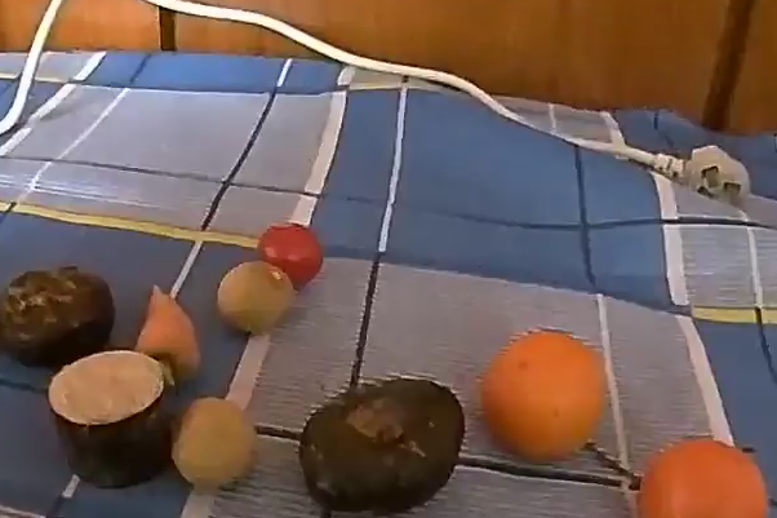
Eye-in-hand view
(1) Taking the top-left corner as the origin, which would have the maximum y pixel coordinate, the dark round fruit at pixel (383, 443) or the red cherry tomato at pixel (291, 251)?
Solution: the dark round fruit
(2) If the photo were rotated 90 degrees clockwise, which would be further right: the red cherry tomato at pixel (291, 251) or the dark round fruit at pixel (383, 443)?
Solution: the red cherry tomato
